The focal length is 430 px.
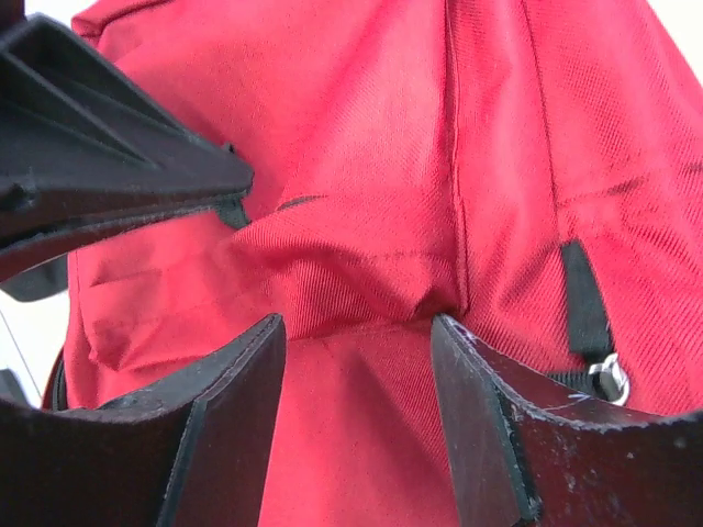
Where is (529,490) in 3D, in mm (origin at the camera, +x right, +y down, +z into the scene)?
(25, 32, 63)

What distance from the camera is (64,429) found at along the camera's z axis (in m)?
0.043

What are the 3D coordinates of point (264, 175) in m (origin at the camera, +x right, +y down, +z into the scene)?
(-0.045, -0.045, 0.204)

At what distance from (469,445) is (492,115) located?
11.5 cm

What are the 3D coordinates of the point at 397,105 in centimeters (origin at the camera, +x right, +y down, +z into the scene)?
(1.4, -6.4, 16.7)

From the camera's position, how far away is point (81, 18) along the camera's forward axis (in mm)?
263

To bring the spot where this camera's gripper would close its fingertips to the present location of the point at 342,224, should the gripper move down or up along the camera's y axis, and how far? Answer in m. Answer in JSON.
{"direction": "up", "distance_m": 0.035}

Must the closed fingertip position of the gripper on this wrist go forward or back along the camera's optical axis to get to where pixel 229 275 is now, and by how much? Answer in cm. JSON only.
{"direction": "forward", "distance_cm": 5.8}

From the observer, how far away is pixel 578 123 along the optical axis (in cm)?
14.6

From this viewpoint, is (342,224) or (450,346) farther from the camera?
(342,224)

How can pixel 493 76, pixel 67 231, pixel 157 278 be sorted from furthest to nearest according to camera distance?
1. pixel 157 278
2. pixel 493 76
3. pixel 67 231

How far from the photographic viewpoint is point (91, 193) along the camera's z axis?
12.3cm

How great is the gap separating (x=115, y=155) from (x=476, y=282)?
0.416ft

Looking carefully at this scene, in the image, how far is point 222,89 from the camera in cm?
20.8

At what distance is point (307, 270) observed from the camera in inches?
6.75

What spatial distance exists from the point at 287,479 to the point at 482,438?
12.6 centimetres

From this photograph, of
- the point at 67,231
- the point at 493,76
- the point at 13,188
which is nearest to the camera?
the point at 13,188

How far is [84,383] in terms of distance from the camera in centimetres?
25.1

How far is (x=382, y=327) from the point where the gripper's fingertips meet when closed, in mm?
23

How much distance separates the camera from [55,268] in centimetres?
32.5

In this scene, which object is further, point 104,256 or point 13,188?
point 104,256

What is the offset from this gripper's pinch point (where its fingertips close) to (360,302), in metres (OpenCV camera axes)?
(0.002, -0.006, 0.018)

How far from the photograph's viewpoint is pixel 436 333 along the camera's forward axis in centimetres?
13.5

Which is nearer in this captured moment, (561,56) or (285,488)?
(561,56)

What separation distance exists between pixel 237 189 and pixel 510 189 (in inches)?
3.93

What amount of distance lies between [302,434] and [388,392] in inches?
1.76

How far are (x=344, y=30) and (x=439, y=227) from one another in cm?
10.2
